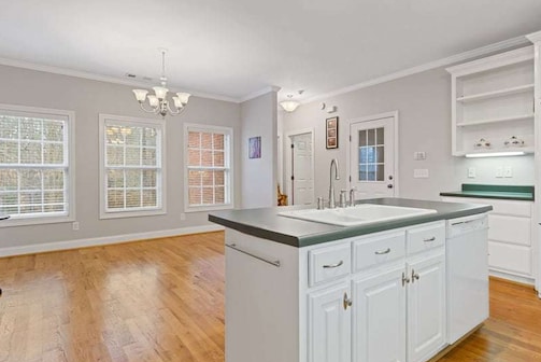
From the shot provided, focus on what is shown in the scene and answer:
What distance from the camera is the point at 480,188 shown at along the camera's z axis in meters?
3.82

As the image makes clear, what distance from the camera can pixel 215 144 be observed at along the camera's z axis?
6.53m

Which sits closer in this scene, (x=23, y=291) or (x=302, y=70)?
(x=23, y=291)

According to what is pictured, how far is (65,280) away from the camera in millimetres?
3628

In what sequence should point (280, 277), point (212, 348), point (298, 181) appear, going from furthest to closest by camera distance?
point (298, 181)
point (212, 348)
point (280, 277)

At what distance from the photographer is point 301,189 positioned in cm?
701

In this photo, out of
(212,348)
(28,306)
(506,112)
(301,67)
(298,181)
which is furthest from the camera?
(298,181)

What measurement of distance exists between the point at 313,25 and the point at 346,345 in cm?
302

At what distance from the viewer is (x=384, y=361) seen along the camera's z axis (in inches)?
60.4

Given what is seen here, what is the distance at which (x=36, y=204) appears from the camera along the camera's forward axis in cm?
491

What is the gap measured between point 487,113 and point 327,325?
3.74m

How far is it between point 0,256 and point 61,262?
0.97 m

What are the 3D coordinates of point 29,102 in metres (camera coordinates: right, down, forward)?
(-3.42, -1.12, 4.75)

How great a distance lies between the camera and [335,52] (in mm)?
3992

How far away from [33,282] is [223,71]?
11.6 ft

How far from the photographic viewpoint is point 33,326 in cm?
257

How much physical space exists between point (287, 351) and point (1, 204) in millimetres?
5114

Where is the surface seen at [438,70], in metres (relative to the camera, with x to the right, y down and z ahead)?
(2.33, -1.53, 4.19)

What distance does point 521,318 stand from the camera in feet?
7.96

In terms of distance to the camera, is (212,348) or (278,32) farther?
(278,32)

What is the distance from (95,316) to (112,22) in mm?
2791

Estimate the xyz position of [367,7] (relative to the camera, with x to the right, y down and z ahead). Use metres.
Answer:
(0.91, -1.62, 2.85)
